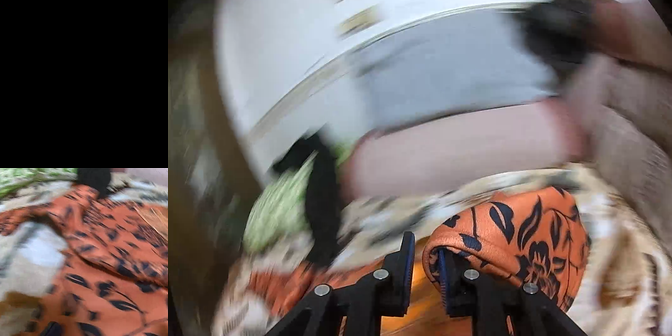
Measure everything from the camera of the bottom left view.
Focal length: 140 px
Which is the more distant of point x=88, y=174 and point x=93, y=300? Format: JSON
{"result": "point x=88, y=174"}
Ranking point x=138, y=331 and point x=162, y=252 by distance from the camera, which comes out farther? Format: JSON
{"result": "point x=162, y=252"}
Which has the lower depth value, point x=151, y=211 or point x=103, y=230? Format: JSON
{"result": "point x=103, y=230"}
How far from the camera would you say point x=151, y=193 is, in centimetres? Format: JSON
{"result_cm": 40.8}
